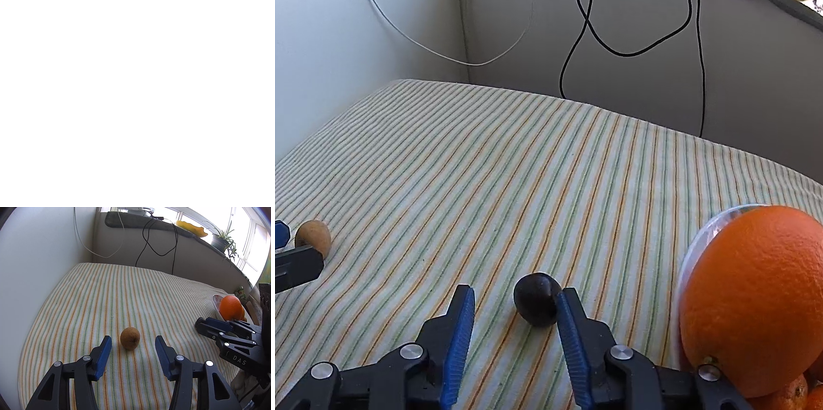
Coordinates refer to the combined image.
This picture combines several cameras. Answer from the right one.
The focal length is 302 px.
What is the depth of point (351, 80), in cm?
30.9
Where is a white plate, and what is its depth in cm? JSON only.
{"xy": [691, 248], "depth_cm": 12.1}
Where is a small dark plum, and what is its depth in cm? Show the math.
Position in the image: (536, 305)
Endpoints: (531, 325), (540, 272)
Size in the image = sqrt((540 - 531)^2 + (325 - 272)^2) = 54 px
Actual size ≈ 2.4 cm
Depth = focal length * actual size / size in the image = 302 * 2.4 / 54 = 13.4 cm
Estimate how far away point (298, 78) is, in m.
0.241
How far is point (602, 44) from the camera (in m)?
0.369
